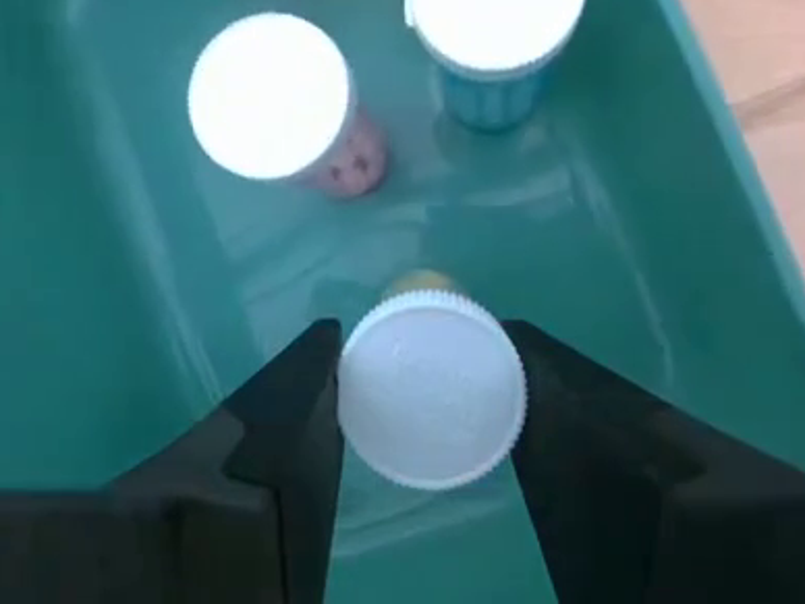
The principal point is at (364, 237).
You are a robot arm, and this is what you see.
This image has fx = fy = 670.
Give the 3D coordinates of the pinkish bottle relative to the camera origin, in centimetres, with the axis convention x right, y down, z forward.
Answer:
[-1.3, -2.0, 10.3]
